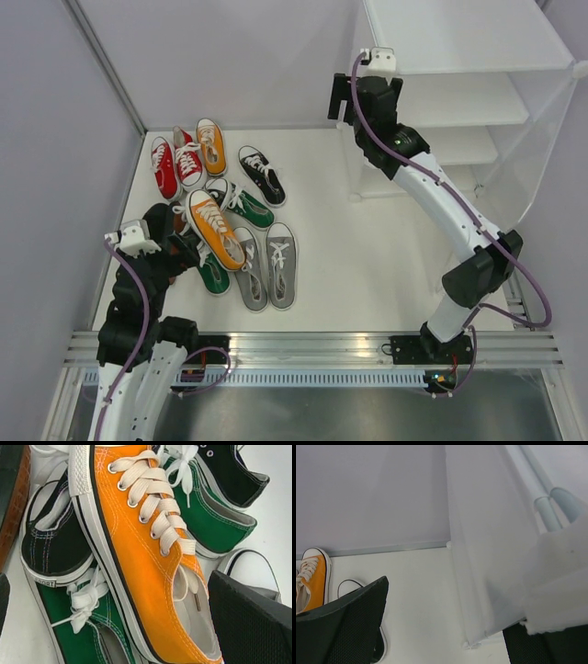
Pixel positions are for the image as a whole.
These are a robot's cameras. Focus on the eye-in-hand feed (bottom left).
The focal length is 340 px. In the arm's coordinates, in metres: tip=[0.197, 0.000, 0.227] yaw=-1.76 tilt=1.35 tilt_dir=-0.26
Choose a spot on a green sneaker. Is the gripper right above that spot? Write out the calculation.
Green sneaker: at (87, 656)
Where the gripper would land: (48, 650)
Error right in the image ≈ 0.031 m
Error up in the image ≈ -0.010 m
Image right, in the arm's axes = (cos(yaw), sin(yaw)) = (cos(-1.76), sin(-1.76)) = (-0.188, -0.982)
Image up, in the arm's axes = (-sin(yaw), cos(yaw)) = (0.982, -0.188)
Move = error right · image right + error up · image up = 0.031 · (-0.188, -0.982) + (-0.010) · (0.982, -0.188) = (-0.016, -0.029) m
New position = tip + move = (0.197, 0.000) + (-0.016, -0.029) = (0.181, -0.029) m
Length of the move = √((-0.016)² + (-0.029)²) = 0.033 m
Lined up (within 0.02 m)? 0.033 ≥ 0.02, so no
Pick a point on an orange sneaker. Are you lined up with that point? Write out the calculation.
Orange sneaker: at (143, 543)
Where the gripper would land: (48, 650)
Error right in the image ≈ 0.062 m
Error up in the image ≈ 0.073 m
Image right, in the arm's axes = (cos(yaw), sin(yaw)) = (cos(-1.76), sin(-1.76)) = (-0.188, -0.982)
Image up, in the arm's axes = (-sin(yaw), cos(yaw)) = (0.982, -0.188)
Move = error right · image right + error up · image up = 0.062 · (-0.188, -0.982) + 0.073 · (0.982, -0.188) = (0.060, -0.075) m
New position = tip + move = (0.197, 0.000) + (0.060, -0.075) = (0.257, -0.075) m
Length of the move = √(0.060² + (-0.075)²) = 0.096 m
Lined up (within 0.02 m)? 0.096 ≥ 0.02, so no
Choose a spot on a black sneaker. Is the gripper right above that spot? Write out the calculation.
Black sneaker: at (207, 451)
Where the gripper would land: (48, 650)
Error right in the image ≈ 0.198 m
Error up in the image ≈ 0.268 m
Image right, in the arm's axes = (cos(yaw), sin(yaw)) = (cos(-1.76), sin(-1.76)) = (-0.188, -0.982)
Image up, in the arm's axes = (-sin(yaw), cos(yaw)) = (0.982, -0.188)
Move = error right · image right + error up · image up = 0.198 · (-0.188, -0.982) + 0.268 · (0.982, -0.188) = (0.226, -0.245) m
New position = tip + move = (0.197, 0.000) + (0.226, -0.245) = (0.423, -0.245) m
Length of the move = √(0.226² + (-0.245)²) = 0.333 m
Lined up (within 0.02 m)? 0.333 ≥ 0.02, so no
